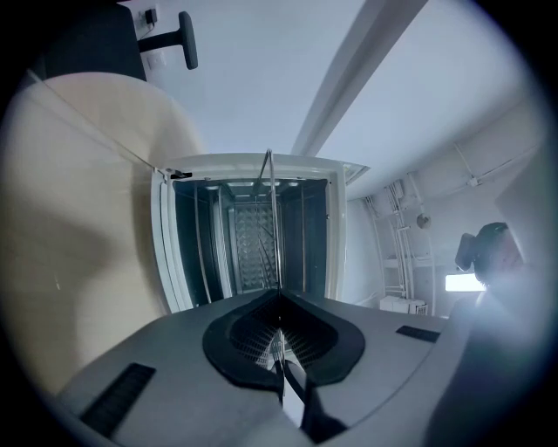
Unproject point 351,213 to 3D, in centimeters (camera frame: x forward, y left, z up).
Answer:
(224.5, -131.3, 15.8)

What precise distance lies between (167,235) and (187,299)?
0.09 m

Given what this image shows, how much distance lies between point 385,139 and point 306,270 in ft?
4.50

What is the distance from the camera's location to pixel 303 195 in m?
0.25

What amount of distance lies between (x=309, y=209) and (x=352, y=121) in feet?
3.22

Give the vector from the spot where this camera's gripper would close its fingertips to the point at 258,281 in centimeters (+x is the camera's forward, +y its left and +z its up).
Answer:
(30.6, 8.2, -14.7)

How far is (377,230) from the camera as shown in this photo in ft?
7.04

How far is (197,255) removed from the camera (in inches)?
7.72

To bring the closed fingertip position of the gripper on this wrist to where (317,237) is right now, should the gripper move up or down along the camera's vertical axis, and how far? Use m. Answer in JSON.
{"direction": "up", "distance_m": 0.028}

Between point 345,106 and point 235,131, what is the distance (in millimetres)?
839

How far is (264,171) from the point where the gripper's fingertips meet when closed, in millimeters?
132

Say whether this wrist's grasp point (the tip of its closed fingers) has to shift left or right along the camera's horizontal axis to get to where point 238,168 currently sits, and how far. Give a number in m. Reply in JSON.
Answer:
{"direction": "left", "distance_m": 0.059}

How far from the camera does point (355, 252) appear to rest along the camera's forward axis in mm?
2065

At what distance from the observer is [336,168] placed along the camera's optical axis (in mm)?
181

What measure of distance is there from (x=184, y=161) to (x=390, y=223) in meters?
2.65

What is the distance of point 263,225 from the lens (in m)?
0.41

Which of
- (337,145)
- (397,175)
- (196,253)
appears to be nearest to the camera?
(196,253)

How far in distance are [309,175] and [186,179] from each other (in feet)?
0.54

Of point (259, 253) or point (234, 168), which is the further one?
point (259, 253)

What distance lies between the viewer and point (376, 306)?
1.87 meters

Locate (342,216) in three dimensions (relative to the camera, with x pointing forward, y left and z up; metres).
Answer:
(0.187, -0.093, 0.009)

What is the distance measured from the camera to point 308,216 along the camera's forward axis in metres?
0.24

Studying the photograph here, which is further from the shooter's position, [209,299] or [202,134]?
[202,134]

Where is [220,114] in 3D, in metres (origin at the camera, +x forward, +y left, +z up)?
(0.737, 0.433, 0.770)

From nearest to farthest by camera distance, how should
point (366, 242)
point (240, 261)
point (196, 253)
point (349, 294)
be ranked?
point (196, 253) < point (240, 261) < point (349, 294) < point (366, 242)

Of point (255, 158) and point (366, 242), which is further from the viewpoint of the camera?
point (366, 242)

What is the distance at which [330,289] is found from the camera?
0.20m
